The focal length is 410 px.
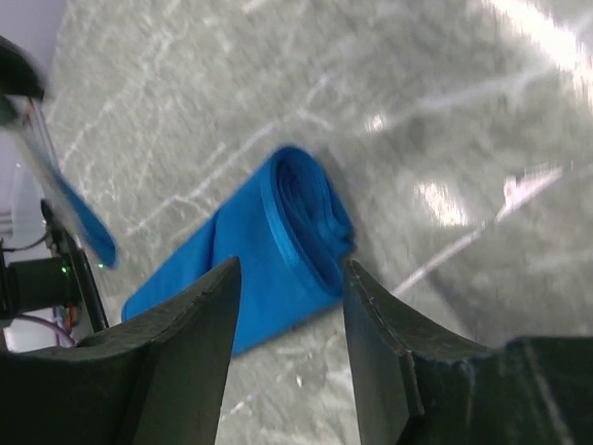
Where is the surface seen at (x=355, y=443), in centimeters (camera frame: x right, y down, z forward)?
(3.1, 11.7, 21.3)

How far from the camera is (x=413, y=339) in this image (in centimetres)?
7.6

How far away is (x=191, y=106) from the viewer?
30.2cm

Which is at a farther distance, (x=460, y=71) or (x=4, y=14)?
(x=4, y=14)

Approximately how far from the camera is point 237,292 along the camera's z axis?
5.69 inches

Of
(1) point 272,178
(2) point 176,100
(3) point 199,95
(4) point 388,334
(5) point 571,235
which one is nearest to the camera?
(4) point 388,334

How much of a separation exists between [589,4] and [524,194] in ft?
0.213

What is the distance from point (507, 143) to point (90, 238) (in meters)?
0.168

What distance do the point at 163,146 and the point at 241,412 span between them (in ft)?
0.707

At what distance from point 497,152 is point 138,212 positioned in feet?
1.051

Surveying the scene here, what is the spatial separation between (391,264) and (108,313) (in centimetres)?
37.5

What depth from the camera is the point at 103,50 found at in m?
0.414

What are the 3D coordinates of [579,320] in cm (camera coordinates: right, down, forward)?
(9.8, 3.4, 13.7)

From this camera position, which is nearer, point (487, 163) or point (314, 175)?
point (487, 163)

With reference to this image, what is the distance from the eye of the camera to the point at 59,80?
0.525 m

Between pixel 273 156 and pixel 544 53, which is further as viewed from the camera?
pixel 273 156

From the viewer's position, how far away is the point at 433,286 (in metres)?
0.175

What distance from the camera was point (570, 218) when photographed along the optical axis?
0.137 m

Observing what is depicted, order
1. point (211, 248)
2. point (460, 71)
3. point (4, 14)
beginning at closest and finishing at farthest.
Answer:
point (460, 71), point (211, 248), point (4, 14)

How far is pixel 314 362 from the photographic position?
0.229m

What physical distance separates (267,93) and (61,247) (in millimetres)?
415

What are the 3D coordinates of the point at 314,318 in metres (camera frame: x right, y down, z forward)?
(0.010, 0.053, 0.227)

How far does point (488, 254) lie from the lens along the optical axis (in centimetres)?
15.8
